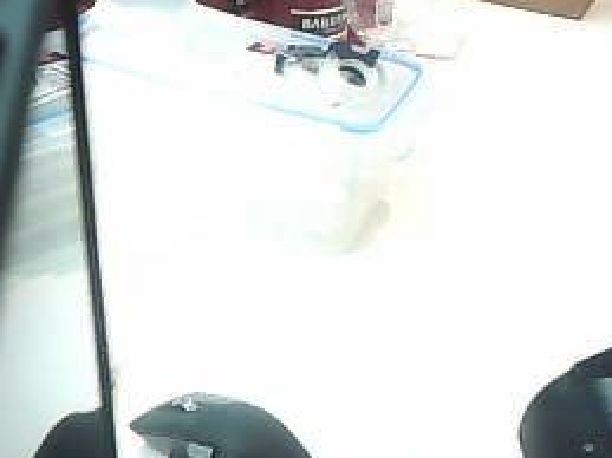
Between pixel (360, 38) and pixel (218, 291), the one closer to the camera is pixel (218, 291).
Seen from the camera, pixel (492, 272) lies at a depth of 84 cm.
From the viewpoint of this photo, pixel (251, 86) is 80 cm away.
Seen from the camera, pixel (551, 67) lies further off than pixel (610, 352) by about 82 cm.
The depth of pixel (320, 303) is 78 cm.
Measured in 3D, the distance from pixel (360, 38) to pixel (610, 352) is 66 cm.
